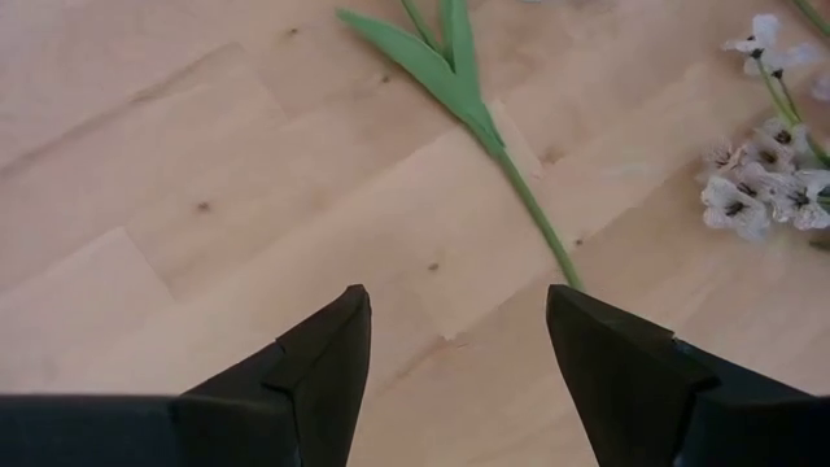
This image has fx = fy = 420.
Which way would you flick the white spray at column 767, row 195, right or left from the camera's view, to widen its gap to the green stem at column 520, row 195?
Answer: Right
With zero at the image's left edge, would a horizontal ruler reading at the green stem at column 520, row 195 exceed one at the white spray at column 767, row 195?
Answer: No
